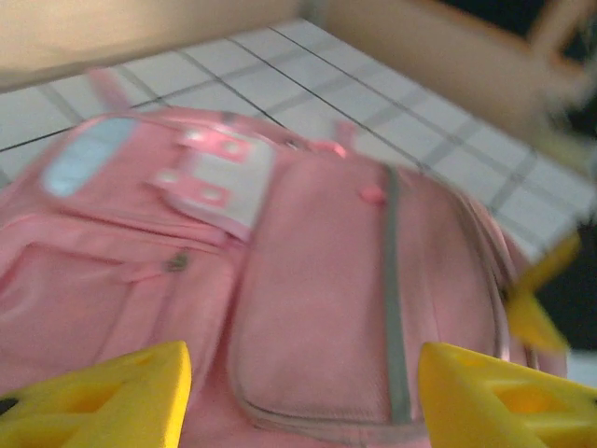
The picture puts the point at (51, 94) at a depth of 448 mm.
Relative to the camera, the point at (311, 274) sits at a depth of 242 mm.
Measured in 3D, the distance from the point at (311, 274) to the point at (23, 142) is 357 mm.
In this image, the depth of the point at (507, 38) is roughly 569 mm.
From the viewpoint of this photo, the point at (23, 142) is 390 mm away.
From the viewpoint of this photo, the point at (155, 246) is 233 mm away.
Looking through the camera, the point at (576, 169) is about 558 mm away.
The point at (426, 248) lies at roughly 261 mm from the camera.
